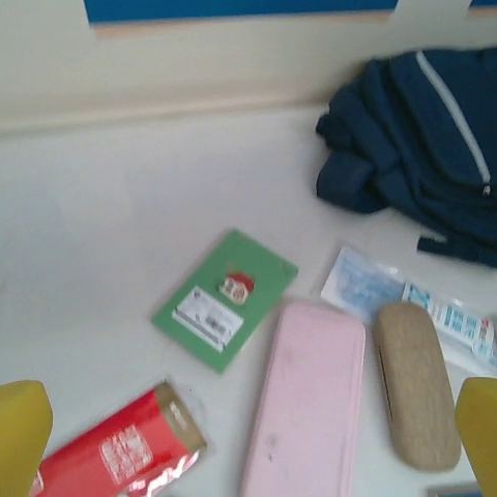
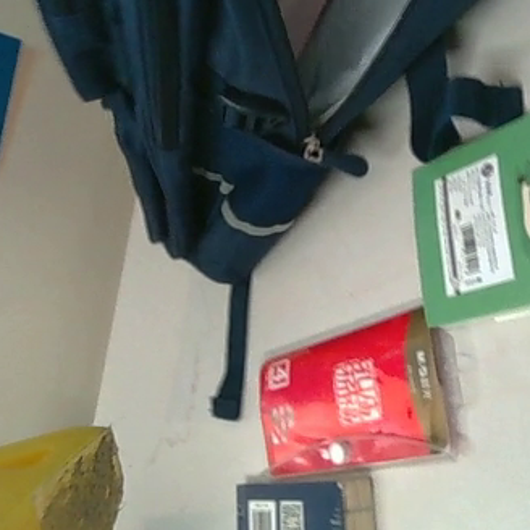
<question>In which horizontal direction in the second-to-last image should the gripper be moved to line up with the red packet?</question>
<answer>Left.</answer>
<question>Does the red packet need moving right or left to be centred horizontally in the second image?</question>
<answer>Left.</answer>
